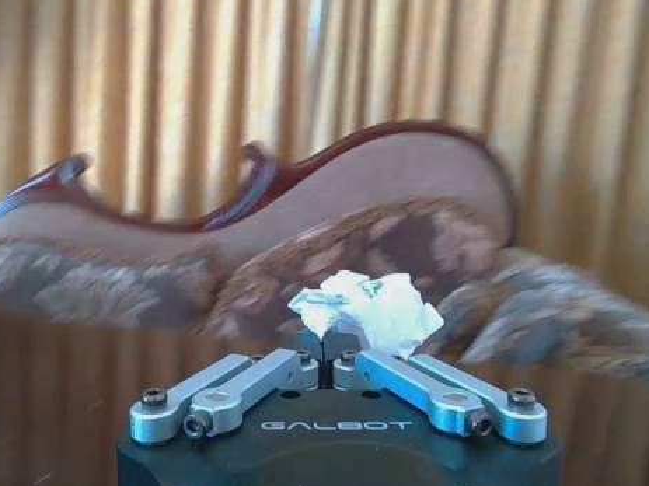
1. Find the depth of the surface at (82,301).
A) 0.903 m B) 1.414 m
B
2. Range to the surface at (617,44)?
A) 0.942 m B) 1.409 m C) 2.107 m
C
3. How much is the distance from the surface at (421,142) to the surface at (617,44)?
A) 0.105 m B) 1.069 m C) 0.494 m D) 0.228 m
B
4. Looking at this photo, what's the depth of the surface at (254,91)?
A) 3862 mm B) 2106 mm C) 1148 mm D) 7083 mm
B
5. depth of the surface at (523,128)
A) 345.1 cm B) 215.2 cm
B
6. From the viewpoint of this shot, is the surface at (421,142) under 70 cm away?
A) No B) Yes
A
